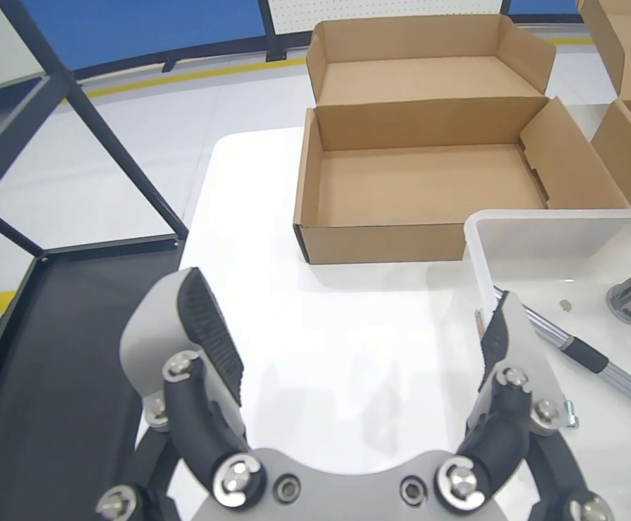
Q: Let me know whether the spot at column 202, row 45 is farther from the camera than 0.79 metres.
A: yes
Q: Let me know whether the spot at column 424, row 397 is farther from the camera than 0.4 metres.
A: no
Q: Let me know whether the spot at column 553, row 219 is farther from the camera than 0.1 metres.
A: yes
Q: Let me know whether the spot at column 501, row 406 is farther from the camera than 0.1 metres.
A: no
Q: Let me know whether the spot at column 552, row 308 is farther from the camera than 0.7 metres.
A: no
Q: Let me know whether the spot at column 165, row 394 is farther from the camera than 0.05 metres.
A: yes
